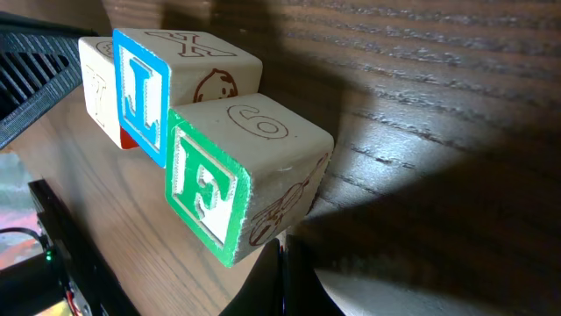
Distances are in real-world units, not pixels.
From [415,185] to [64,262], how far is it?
0.390 meters

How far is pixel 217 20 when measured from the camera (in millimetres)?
91

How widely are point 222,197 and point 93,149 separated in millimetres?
214

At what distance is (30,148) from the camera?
18.87 inches

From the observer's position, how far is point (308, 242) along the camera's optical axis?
0.091 metres

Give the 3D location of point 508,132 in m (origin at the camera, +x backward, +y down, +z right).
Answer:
(-0.050, -0.004, 0.041)

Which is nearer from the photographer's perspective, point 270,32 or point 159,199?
point 270,32

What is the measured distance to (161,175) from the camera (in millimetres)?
152

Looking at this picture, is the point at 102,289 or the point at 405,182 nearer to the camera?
the point at 405,182

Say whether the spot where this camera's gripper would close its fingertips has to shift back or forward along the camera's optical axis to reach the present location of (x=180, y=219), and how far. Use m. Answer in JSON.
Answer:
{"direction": "forward", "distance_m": 0.057}

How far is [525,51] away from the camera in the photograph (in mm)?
46

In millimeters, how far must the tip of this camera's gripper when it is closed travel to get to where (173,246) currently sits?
96

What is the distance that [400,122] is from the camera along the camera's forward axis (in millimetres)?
62

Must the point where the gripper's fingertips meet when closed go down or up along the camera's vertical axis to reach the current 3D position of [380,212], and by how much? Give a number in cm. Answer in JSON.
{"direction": "up", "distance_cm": 2.1}

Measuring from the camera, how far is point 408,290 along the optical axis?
0.071 metres

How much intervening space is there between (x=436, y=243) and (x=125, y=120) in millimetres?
90

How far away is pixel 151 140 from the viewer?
0.077m

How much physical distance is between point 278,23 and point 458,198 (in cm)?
6.1

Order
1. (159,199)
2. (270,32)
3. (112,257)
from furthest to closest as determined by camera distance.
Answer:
1. (112,257)
2. (159,199)
3. (270,32)

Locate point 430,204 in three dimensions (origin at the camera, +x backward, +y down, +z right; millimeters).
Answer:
(-62, 11, 34)

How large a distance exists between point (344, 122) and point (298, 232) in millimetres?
41

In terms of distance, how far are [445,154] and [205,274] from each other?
13.1 cm

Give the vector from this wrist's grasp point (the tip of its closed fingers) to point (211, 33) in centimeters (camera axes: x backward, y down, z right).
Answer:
(0.0, -7.6, -2.2)

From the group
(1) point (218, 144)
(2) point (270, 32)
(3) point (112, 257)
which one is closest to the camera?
(1) point (218, 144)

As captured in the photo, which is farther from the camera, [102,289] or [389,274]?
[102,289]

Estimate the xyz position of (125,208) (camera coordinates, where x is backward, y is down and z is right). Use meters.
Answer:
(-0.211, 0.038, -0.113)

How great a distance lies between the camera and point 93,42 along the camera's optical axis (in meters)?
0.094
